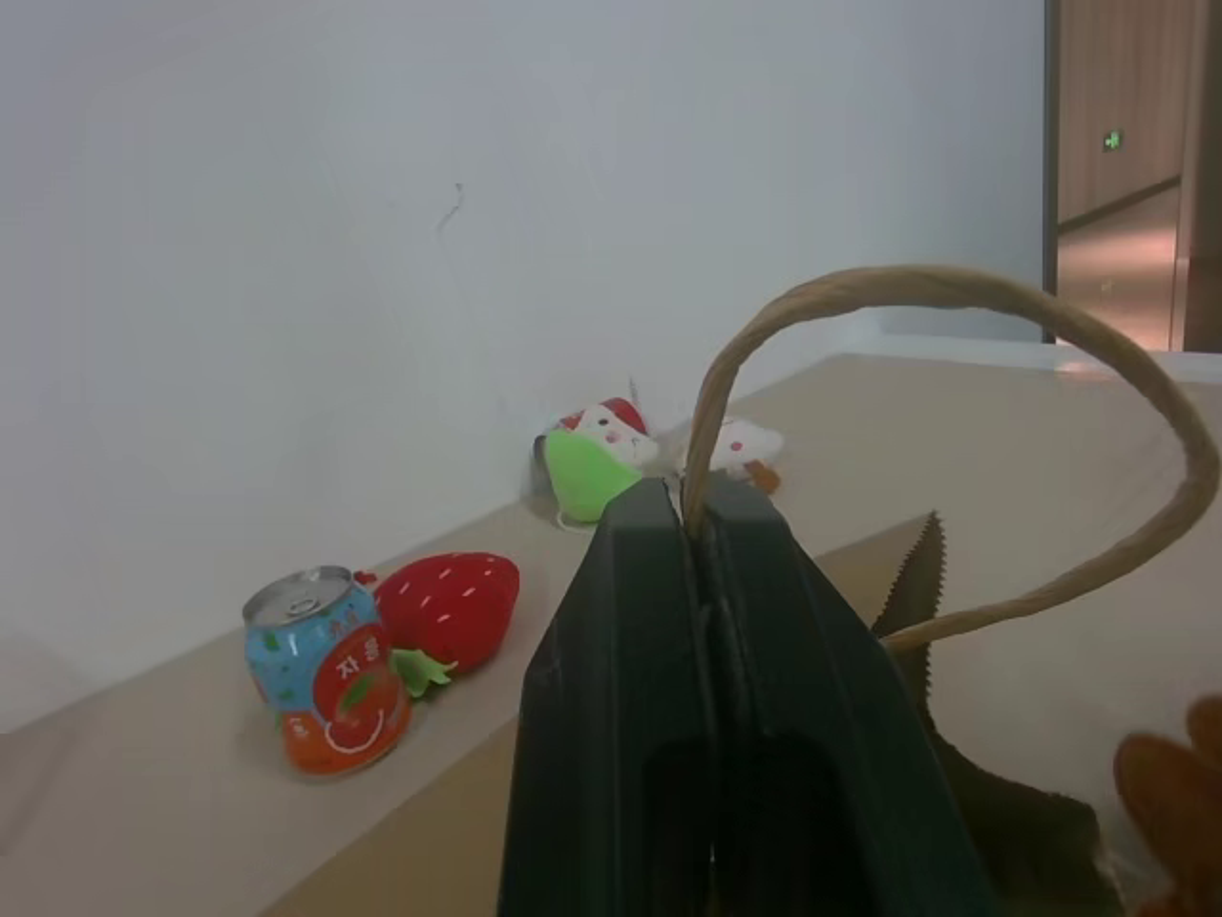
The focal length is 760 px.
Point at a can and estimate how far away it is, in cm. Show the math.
Position in the image: (316, 635)
Edges: (289, 578), (362, 765)
Size in the image = sqrt((362 - 289)^2 + (765 - 578)^2) = 201 px
Physical size: about 10.1 cm
Depth = focal length * physical size / size in the image = 760 * 10.1 / 201 = 38.2 cm
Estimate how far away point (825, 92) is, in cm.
81.2
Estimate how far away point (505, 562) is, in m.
0.47
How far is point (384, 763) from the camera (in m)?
0.37
